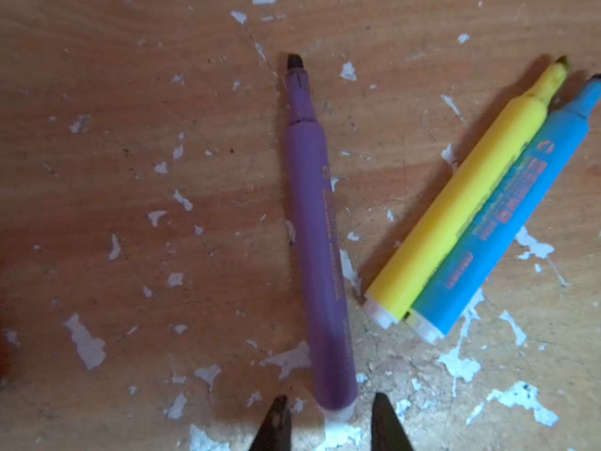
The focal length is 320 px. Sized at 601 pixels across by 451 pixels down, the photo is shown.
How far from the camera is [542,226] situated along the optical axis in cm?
12.6

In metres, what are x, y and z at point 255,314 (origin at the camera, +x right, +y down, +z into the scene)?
(-0.016, 0.032, 0.123)

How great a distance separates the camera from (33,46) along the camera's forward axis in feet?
0.410

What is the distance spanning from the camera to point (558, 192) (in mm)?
127

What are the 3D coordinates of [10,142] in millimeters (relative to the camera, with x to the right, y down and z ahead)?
(-104, -28, 124)

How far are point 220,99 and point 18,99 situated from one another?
0.235 feet

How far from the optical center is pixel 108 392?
0.398ft

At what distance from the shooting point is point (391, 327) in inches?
4.86

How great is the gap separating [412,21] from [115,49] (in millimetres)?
116

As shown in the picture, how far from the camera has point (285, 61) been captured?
0.415 feet

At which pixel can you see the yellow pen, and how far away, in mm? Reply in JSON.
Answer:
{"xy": [467, 203], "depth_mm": 113}

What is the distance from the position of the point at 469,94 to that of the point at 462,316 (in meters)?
0.085

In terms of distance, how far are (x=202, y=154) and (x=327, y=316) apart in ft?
0.240

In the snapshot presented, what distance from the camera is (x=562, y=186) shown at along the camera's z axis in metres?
0.127

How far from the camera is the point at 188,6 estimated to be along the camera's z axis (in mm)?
127
